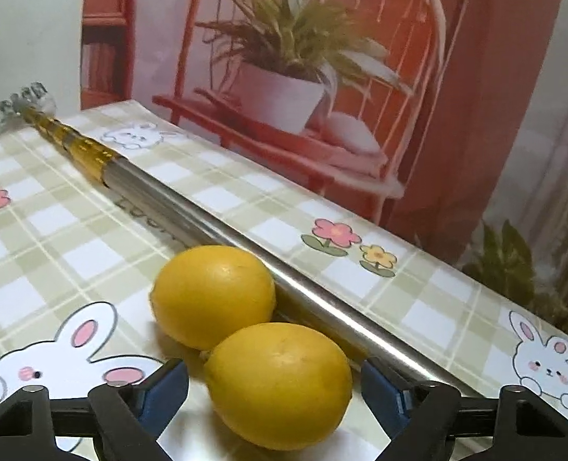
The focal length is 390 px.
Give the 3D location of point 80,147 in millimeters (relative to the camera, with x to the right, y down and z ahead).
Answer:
(-192, -84, 331)

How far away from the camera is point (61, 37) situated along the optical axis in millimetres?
996

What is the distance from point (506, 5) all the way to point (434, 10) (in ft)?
0.294

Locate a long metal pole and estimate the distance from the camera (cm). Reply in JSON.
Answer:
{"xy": [210, 235], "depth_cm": 24.1}

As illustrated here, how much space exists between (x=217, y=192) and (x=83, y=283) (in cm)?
15.1

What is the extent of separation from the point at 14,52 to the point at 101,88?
0.675 metres

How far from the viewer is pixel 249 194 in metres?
0.348

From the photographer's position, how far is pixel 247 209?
1.066 feet

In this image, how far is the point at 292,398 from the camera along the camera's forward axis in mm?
135

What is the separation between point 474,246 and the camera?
0.486 m

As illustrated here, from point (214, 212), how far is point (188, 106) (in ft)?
1.339

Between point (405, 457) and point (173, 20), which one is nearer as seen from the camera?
point (405, 457)

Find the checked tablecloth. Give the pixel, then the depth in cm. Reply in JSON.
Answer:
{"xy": [7, 269], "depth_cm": 21.4}

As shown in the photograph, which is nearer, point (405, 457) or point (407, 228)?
point (405, 457)

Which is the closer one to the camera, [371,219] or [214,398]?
[214,398]

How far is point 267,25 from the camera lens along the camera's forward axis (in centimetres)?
50.8

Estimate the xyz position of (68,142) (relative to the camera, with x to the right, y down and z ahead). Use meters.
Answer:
(-0.215, -0.094, 0.344)

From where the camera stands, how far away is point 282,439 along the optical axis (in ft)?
0.446

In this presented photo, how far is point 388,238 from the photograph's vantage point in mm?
333
